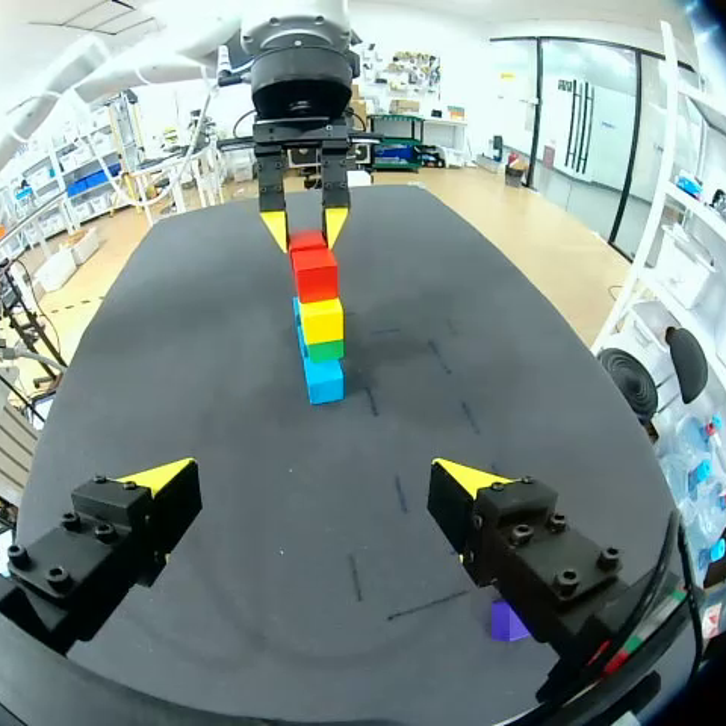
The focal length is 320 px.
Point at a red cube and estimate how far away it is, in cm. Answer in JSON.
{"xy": [313, 265], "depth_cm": 22.1}
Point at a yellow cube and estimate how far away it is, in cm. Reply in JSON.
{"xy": [321, 316], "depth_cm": 23.4}
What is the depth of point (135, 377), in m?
0.316
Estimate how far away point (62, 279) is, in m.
2.092
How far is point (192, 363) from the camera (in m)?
0.326
